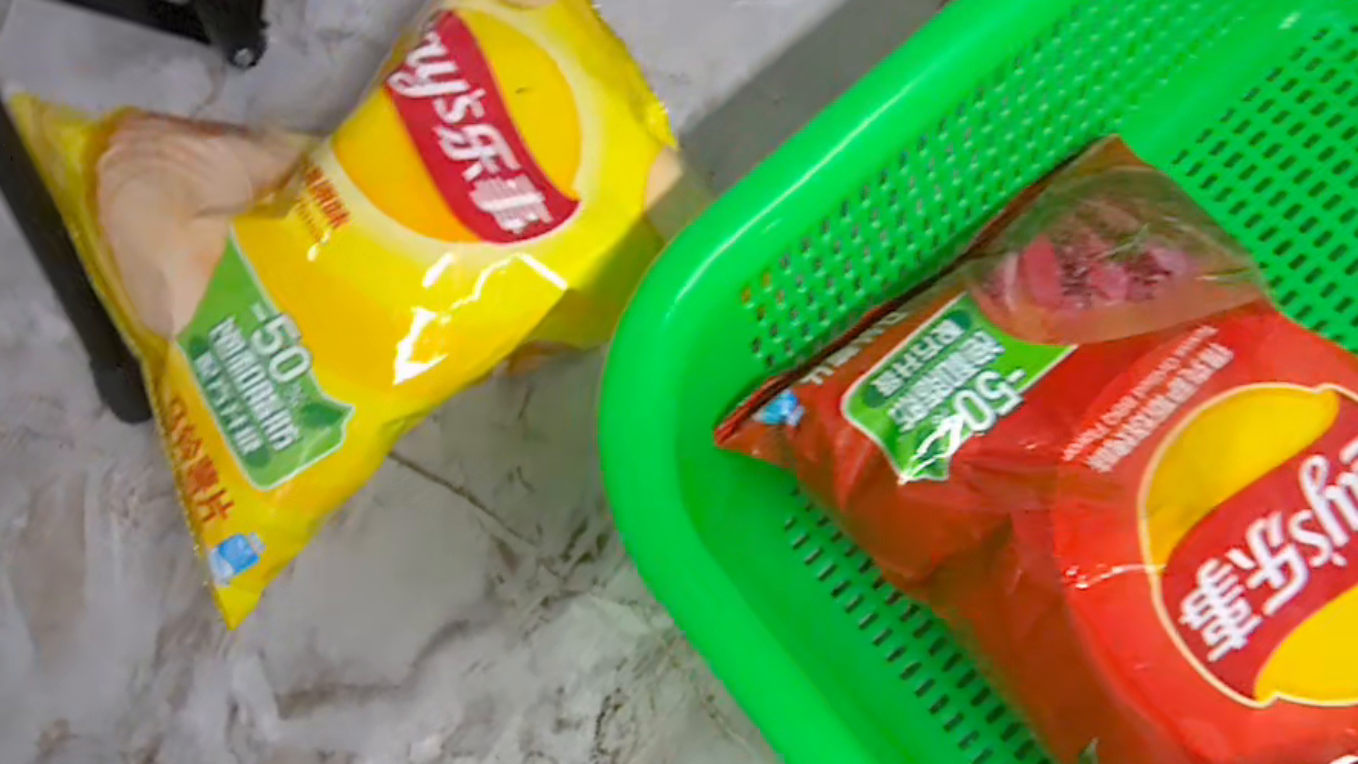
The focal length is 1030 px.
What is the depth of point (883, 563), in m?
0.30
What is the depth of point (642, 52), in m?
0.39
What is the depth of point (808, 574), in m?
0.34
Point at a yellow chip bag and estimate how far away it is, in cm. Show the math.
Position in the image: (324, 281)
Endpoints: (138, 355), (670, 132)
Apparent span = sqrt((670 - 138)^2 + (355 - 132)^2) = 577 px
Real span ≈ 17.0 cm
Distance from the camera = focal length * real span / apparent span = 1030 * 17.0 / 577 = 30.3 cm
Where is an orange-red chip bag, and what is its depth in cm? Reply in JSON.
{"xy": [1285, 638], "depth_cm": 24.7}
